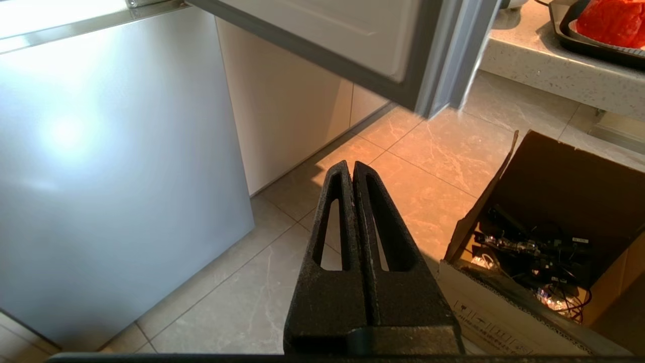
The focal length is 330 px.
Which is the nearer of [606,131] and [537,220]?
[537,220]

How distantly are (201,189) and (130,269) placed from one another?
270 mm

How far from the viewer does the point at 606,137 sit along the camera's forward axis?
5.302 ft

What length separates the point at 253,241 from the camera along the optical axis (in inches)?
45.53

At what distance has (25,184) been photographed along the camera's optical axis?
56.4cm

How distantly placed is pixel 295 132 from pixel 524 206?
828 mm

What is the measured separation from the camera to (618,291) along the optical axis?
89.5cm

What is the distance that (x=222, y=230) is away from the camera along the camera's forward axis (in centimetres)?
104.2

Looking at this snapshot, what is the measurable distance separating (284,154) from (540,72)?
913 mm

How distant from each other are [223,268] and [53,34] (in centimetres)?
78.0

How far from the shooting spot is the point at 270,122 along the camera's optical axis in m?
1.068

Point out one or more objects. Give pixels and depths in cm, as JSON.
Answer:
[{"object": "counter", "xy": [544, 56], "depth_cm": 39.0}, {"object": "black tray", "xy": [560, 31], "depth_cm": 39.5}]

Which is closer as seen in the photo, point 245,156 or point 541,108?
point 245,156

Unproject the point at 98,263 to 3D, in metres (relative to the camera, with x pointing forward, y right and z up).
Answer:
(0.751, -0.520, -0.187)

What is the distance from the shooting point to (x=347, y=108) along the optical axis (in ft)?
4.536

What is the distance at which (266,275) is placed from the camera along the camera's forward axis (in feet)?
3.509

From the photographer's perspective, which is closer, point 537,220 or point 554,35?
point 554,35

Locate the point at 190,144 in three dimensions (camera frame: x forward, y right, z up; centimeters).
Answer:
(78.8, -31.9, 9.2)
